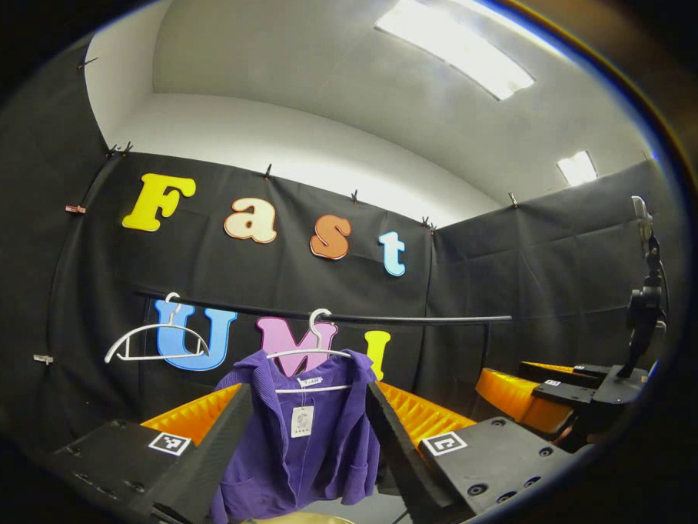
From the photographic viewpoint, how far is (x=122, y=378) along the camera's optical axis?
0.53m

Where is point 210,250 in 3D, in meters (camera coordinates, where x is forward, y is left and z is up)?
(0.888, 0.562, 0.058)

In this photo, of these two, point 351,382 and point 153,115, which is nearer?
point 351,382

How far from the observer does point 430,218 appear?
1680mm

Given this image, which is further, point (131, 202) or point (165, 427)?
point (131, 202)

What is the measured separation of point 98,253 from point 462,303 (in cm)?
174.4

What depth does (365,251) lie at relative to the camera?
49.69 inches

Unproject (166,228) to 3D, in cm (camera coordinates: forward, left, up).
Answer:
(81.6, 75.5, 17.1)

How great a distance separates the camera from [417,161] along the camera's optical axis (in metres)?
2.33

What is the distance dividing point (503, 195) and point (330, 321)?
3402 millimetres

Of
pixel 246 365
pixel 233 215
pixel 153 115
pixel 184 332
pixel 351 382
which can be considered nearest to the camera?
pixel 246 365

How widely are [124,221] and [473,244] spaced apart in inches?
69.40

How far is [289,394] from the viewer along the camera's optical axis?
40.8cm

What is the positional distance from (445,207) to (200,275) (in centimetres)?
215.4

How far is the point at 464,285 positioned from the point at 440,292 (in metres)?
0.16

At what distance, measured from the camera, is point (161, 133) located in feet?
3.85

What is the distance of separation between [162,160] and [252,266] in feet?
2.71

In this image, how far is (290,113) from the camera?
184.9cm

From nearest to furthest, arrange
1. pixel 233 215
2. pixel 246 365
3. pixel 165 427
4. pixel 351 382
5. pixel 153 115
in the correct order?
1. pixel 165 427
2. pixel 246 365
3. pixel 351 382
4. pixel 233 215
5. pixel 153 115

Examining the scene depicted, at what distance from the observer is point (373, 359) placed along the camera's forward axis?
42.00 inches

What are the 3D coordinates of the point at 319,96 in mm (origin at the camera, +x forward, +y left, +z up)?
(1810, 196, 1761)

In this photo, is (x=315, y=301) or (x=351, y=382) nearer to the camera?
(x=351, y=382)

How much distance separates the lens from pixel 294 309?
98.0 cm
